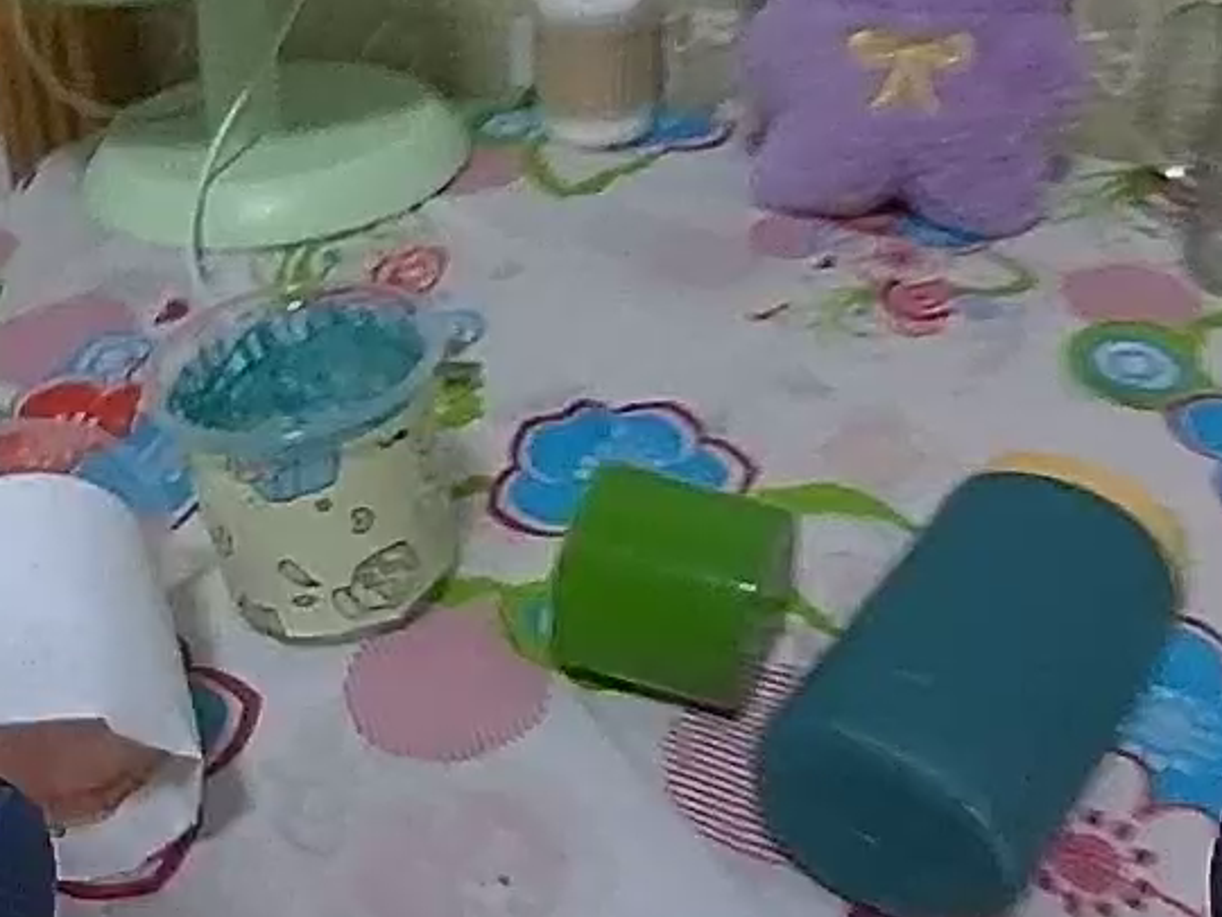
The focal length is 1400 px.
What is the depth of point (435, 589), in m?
0.37
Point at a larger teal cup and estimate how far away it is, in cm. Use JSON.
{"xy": [969, 693], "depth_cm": 26.8}
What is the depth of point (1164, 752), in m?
0.32
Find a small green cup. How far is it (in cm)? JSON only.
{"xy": [666, 592], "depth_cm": 31.3}
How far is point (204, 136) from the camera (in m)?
0.59
